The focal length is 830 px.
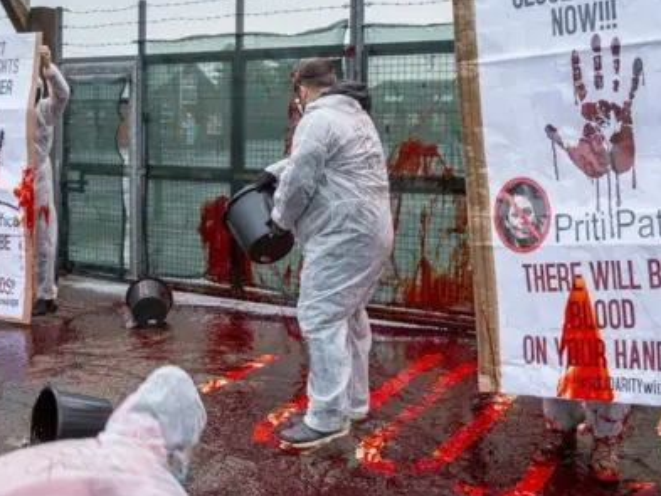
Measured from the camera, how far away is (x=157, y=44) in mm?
8020

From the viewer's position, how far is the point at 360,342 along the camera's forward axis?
4.64 metres

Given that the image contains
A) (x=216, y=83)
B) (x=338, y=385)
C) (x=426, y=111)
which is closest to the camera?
(x=338, y=385)

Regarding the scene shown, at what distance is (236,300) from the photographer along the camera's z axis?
7.86 meters

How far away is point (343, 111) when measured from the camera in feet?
14.4

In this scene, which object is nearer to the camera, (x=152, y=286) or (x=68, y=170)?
(x=152, y=286)

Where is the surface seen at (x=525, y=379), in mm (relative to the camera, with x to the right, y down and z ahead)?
(880, 591, 3740)

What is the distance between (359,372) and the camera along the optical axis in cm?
469

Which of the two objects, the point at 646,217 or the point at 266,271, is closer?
the point at 646,217

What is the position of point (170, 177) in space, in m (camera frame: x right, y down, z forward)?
(-1.56, -0.69, 8.11)

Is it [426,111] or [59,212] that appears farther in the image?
[59,212]

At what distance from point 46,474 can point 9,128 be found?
5392mm

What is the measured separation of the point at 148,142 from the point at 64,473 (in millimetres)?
6634

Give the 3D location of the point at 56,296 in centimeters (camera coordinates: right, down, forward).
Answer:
(-248, 44, 760)

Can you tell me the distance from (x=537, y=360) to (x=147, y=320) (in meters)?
4.05

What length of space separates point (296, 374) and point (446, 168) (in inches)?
82.1

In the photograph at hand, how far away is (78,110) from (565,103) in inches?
253

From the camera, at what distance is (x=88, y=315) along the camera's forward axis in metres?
7.41

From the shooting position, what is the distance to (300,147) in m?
4.26

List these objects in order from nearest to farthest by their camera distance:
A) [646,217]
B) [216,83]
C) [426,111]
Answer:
[646,217]
[426,111]
[216,83]

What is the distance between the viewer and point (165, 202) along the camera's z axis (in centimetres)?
819

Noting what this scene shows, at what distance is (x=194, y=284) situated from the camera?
26.7 ft

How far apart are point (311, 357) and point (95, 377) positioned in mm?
1898
